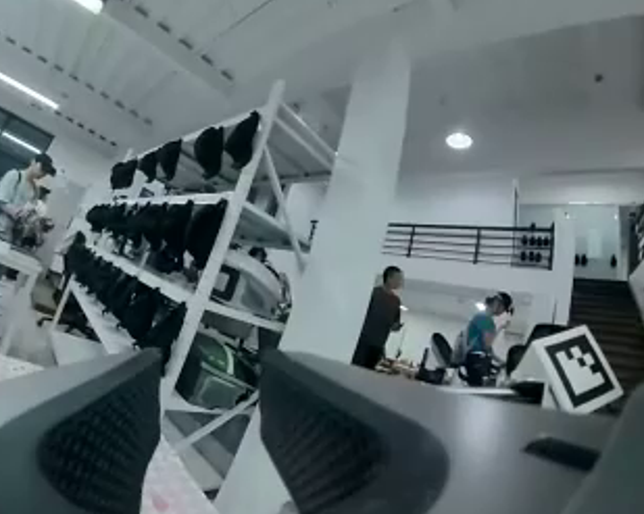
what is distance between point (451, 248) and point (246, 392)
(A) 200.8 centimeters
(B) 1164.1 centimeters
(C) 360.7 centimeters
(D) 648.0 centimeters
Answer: (D) 648.0 centimeters
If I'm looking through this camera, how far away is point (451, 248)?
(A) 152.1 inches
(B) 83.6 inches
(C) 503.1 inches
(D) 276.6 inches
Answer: (D) 276.6 inches
